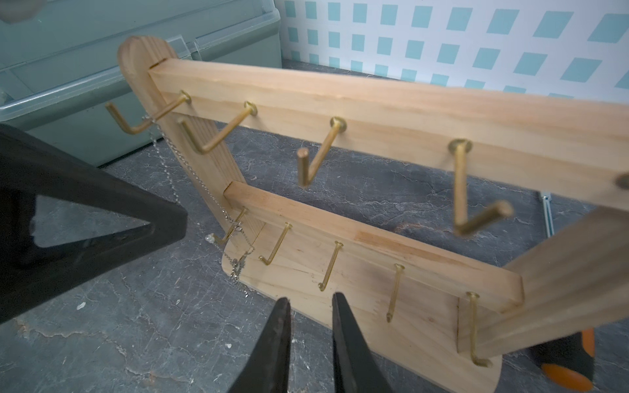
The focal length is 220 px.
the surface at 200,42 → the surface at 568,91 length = 23.7 in
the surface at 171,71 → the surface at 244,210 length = 4.0 in
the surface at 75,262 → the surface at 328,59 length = 23.0 in
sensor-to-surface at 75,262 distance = 3.7 in
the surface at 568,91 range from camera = 14.1 in
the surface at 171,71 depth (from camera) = 4.2 in
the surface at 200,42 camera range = 13.7 in
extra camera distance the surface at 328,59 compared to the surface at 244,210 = 14.6 in
